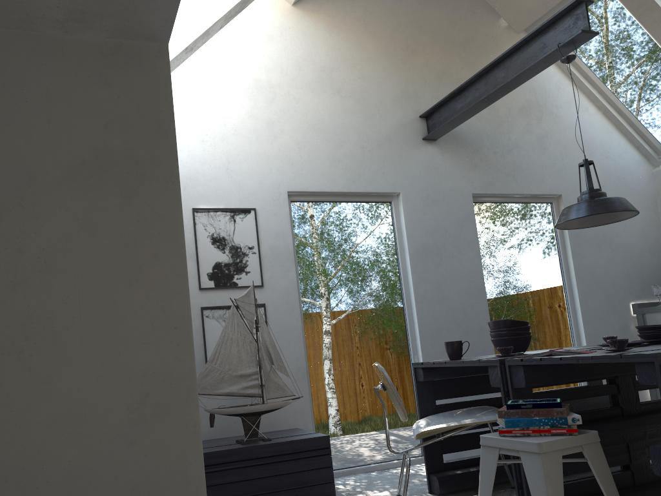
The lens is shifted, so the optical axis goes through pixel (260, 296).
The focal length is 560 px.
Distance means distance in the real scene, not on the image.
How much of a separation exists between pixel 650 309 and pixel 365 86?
3.18m

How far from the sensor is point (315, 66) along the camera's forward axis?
446 centimetres

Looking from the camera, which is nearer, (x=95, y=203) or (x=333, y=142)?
(x=95, y=203)

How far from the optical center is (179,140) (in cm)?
403

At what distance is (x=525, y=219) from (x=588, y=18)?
204 cm

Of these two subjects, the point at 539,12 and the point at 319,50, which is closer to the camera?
the point at 319,50

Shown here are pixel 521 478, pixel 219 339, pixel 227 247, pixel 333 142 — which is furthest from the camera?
pixel 333 142

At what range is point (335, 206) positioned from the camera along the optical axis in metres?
4.46

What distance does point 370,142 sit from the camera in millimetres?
4525

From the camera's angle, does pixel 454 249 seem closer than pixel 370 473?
No

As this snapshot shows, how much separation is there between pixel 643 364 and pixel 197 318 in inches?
102

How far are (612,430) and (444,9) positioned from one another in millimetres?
3854

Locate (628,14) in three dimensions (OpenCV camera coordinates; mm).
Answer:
(3067, -2330, 4672)

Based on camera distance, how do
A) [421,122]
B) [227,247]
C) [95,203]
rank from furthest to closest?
[421,122]
[227,247]
[95,203]

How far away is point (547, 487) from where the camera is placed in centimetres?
208

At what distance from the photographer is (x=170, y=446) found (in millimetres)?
1970

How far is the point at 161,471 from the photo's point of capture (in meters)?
1.95

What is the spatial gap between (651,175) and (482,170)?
199 centimetres

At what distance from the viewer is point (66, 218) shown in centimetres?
197

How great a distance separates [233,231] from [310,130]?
105 centimetres

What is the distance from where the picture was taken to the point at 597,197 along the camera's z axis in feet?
10.5

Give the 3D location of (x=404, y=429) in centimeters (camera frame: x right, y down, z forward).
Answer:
(110, 103, 437)

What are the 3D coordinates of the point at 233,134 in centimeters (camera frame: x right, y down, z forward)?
(-19, -120, 416)
